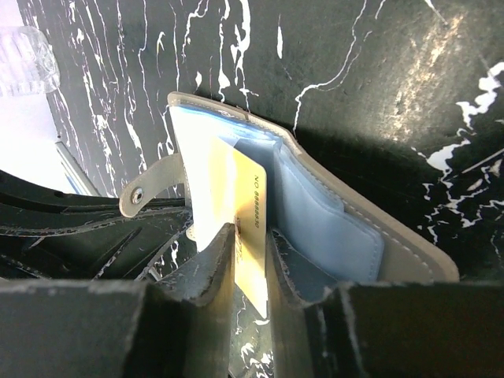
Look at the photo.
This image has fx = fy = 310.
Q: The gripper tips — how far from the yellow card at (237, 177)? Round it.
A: 0.03 metres
